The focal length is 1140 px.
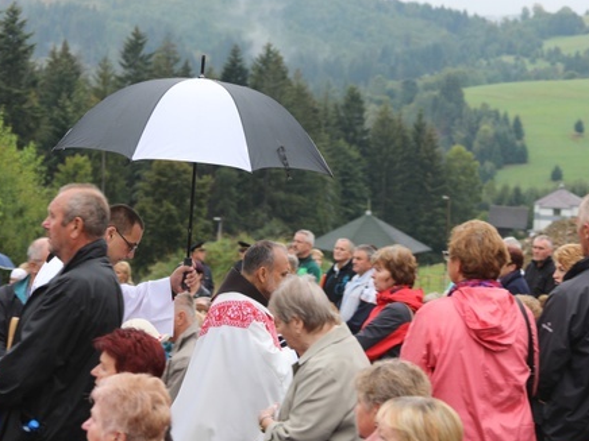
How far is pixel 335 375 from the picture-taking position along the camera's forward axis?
4.75 meters

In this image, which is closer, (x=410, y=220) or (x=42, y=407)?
(x=42, y=407)

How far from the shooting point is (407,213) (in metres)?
79.6

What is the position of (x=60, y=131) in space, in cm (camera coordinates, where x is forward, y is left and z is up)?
(6309, 1274, 484)

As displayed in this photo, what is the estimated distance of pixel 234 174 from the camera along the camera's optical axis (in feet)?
216

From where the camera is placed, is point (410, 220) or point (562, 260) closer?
point (562, 260)

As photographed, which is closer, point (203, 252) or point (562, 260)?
point (562, 260)

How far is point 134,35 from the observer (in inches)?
2937

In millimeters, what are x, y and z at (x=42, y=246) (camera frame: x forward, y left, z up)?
(8389, 1824, -188)

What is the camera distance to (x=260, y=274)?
5788 millimetres

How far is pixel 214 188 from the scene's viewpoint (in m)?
64.9

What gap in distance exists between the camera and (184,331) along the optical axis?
619 cm

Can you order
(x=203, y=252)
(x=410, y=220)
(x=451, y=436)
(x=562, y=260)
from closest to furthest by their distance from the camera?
(x=451, y=436)
(x=562, y=260)
(x=203, y=252)
(x=410, y=220)

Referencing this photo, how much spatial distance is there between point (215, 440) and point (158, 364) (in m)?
0.92

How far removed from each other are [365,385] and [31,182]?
2051 inches

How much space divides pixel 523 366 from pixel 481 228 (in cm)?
66

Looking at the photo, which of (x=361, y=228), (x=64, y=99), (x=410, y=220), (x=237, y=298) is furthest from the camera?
(x=410, y=220)

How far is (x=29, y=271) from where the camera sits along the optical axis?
828 centimetres

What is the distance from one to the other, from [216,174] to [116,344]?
6058 centimetres

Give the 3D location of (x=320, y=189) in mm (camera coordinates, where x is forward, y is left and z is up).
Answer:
(70030, -1621, 1903)

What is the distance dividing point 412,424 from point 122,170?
5828cm

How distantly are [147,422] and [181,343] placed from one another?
214 centimetres

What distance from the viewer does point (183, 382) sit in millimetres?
5690
